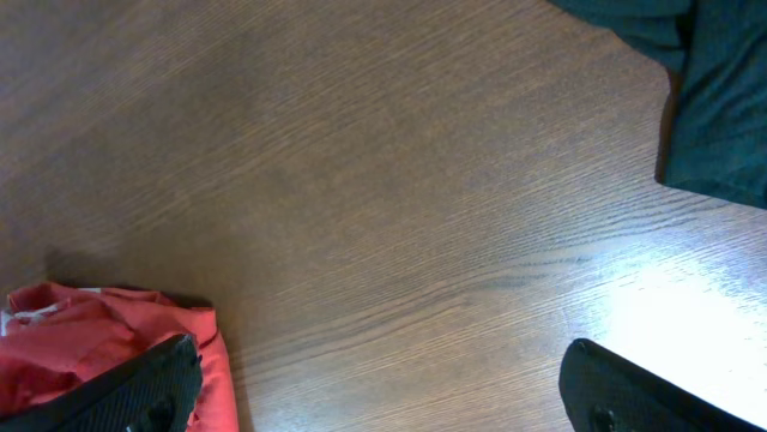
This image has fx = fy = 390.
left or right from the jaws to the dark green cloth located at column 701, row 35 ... right
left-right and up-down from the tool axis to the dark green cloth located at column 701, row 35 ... right: 20.1 centimeters, up: 7.3 centimeters
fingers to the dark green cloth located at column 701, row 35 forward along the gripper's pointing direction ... 19.6 centimeters
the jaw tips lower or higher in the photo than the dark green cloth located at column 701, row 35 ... lower
